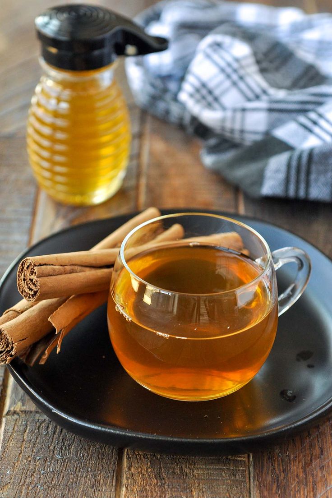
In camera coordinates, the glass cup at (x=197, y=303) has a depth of 43 centimeters.
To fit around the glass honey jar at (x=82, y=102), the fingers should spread 7 centimeters.
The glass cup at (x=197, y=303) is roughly 9 centimeters across.
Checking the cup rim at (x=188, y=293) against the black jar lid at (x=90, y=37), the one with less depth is the cup rim.
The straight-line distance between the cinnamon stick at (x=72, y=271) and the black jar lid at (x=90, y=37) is 18 centimeters.
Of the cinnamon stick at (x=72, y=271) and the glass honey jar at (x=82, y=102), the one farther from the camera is the glass honey jar.
